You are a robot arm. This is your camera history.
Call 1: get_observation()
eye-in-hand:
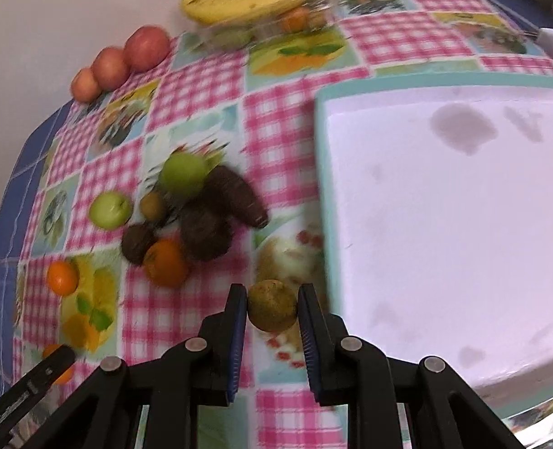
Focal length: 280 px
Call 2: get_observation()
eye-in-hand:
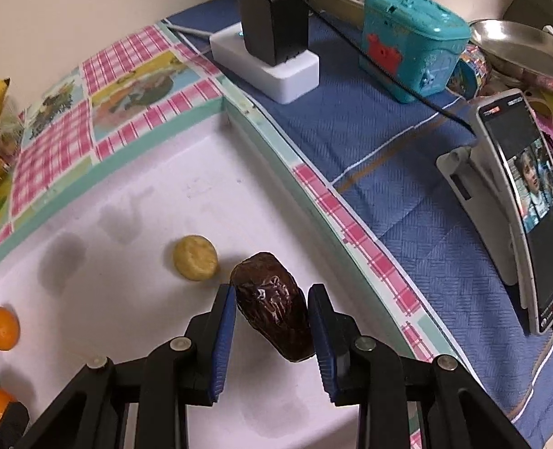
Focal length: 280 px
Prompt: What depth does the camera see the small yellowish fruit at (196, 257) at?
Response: 0.142 m

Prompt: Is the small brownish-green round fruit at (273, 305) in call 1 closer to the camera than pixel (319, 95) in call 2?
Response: Yes

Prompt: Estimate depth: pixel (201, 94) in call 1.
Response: 0.271 m

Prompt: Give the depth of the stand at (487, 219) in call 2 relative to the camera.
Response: 0.157 m

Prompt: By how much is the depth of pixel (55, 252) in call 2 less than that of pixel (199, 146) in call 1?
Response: 0.079 m

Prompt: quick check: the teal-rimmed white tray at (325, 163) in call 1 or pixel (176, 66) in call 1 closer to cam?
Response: The teal-rimmed white tray at (325, 163) in call 1

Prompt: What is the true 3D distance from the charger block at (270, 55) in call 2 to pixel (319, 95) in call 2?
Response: 0.054 m

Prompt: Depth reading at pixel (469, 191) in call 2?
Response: 0.169 m

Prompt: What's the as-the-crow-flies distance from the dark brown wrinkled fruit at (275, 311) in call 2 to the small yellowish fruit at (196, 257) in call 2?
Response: 0.055 m

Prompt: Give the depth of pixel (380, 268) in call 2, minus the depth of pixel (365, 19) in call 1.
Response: -0.101 m

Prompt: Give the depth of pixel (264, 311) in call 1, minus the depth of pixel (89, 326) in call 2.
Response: -0.038 m

